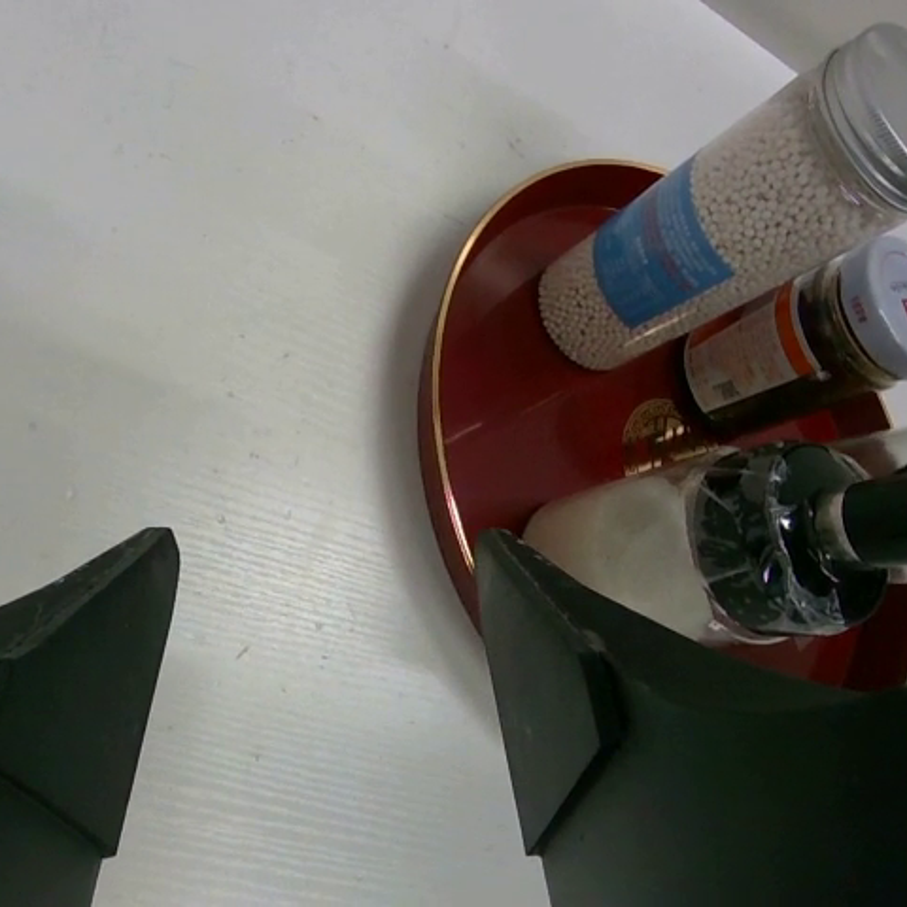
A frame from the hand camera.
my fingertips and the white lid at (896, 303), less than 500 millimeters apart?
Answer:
Yep.
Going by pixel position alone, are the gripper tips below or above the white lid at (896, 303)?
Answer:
Below.
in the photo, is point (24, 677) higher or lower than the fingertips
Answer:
Lower.
